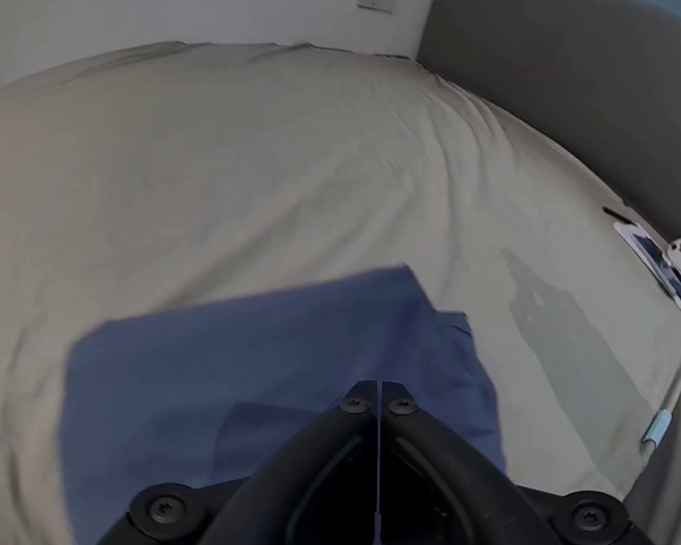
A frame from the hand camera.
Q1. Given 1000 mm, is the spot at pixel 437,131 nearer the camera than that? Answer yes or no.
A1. Yes

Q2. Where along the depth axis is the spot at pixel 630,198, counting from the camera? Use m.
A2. 0.489

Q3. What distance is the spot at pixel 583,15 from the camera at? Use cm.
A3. 42.8

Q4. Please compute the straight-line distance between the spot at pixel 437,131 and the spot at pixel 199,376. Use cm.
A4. 55.2

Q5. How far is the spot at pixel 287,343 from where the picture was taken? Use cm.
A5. 19.8

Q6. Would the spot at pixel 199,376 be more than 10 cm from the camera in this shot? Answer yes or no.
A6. Yes

